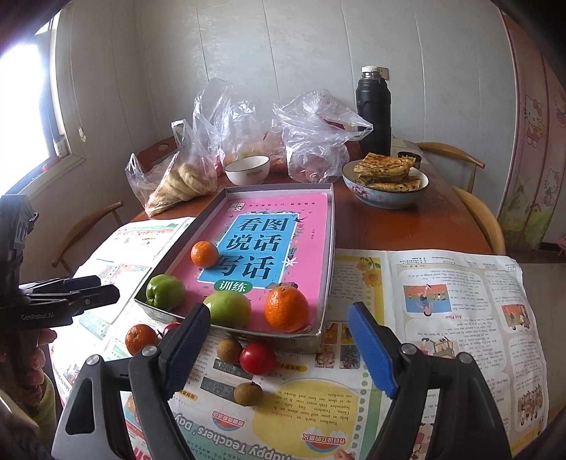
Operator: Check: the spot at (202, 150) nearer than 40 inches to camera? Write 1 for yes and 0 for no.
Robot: 1
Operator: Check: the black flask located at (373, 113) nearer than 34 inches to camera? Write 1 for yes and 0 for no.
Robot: 1
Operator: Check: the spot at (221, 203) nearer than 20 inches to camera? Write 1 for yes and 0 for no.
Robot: 1
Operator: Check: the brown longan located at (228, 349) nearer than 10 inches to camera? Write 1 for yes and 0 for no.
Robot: 1
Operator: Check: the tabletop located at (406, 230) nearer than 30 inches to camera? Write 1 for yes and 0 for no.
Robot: 1
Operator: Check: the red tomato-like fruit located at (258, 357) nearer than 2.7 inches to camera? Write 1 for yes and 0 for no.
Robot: 0
